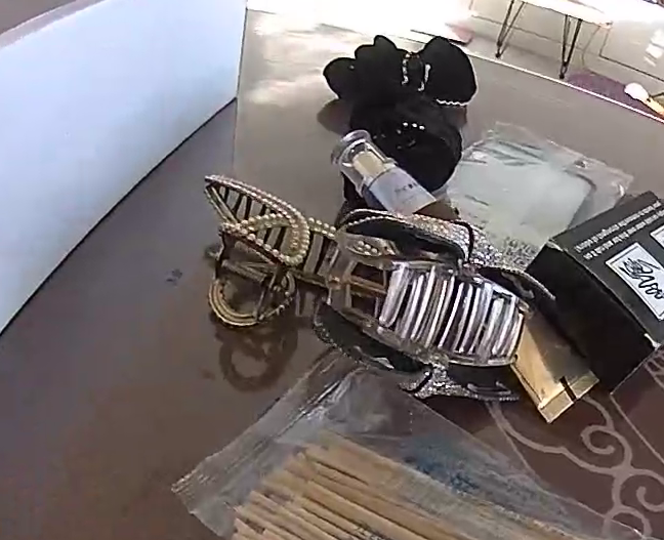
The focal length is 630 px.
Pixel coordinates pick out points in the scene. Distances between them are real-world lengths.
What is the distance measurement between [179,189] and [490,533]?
22.9cm

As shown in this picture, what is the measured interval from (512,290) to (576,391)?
0.050m

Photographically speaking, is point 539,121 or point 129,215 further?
point 539,121

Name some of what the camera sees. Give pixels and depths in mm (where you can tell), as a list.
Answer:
- striped hair clip (249, 239): 225 mm
- black carton (634, 290): 220 mm
- small glass bottle (367, 167)
- flat clear pouch (527, 182)

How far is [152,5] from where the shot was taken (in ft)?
0.874

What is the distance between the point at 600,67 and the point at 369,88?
2635 mm

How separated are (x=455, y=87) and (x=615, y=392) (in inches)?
10.89

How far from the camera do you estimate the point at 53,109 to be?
220 mm

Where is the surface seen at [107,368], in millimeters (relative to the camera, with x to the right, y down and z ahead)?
(-80, 31, 212)

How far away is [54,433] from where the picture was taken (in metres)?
0.188

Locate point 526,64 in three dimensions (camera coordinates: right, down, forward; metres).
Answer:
(0.784, -0.918, 2.529)

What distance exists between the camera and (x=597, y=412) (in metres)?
0.220

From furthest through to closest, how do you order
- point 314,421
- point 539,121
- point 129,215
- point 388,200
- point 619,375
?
1. point 539,121
2. point 129,215
3. point 388,200
4. point 619,375
5. point 314,421

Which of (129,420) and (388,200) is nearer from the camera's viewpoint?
(129,420)

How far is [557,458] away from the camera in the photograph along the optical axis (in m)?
0.199

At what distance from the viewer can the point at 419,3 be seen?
9.041 feet

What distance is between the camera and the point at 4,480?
171 millimetres

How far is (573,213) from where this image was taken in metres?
0.321
